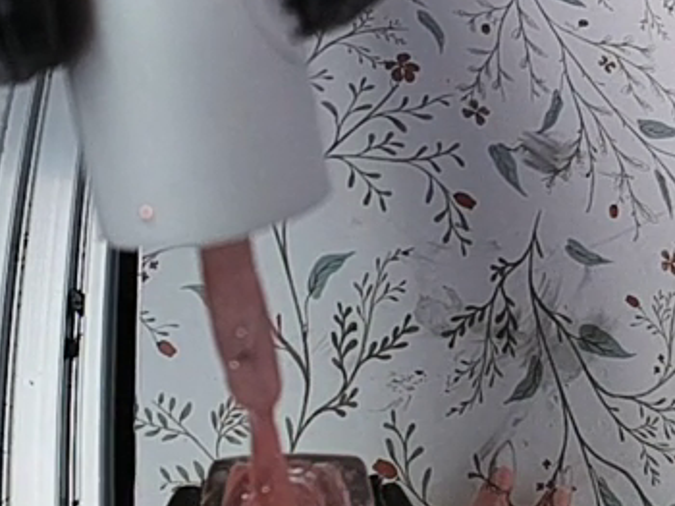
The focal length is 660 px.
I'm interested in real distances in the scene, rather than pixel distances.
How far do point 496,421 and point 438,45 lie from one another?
204 mm

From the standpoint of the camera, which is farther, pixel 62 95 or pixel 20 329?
pixel 62 95

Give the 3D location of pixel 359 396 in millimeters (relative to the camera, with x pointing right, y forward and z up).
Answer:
(10, 274, -61)

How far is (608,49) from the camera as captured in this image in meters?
0.373

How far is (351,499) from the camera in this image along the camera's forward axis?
0.264 feet

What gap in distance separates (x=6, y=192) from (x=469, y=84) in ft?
0.806

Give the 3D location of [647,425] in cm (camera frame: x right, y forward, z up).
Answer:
(14.7, 28.4, -8.4)

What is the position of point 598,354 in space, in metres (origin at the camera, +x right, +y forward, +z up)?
(0.124, 0.295, -0.050)

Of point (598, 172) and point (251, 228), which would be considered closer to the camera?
point (251, 228)

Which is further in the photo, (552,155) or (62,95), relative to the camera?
(552,155)

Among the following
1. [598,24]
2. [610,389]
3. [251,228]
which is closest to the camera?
[251,228]

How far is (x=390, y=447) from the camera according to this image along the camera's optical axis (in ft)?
0.876

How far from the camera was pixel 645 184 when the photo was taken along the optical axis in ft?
1.102

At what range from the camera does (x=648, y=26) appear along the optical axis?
1.273ft

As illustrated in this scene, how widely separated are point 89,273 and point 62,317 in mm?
23

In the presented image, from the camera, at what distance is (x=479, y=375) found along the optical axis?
0.931ft

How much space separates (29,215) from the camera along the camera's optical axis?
28.0cm

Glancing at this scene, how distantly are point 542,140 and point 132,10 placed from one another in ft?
1.088

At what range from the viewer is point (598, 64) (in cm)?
36.6

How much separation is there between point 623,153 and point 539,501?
0.193m

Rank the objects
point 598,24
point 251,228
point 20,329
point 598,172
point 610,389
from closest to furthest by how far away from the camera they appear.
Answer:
point 251,228 < point 20,329 < point 610,389 < point 598,172 < point 598,24

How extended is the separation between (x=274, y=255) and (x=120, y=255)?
6.9 cm

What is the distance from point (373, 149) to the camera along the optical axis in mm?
320
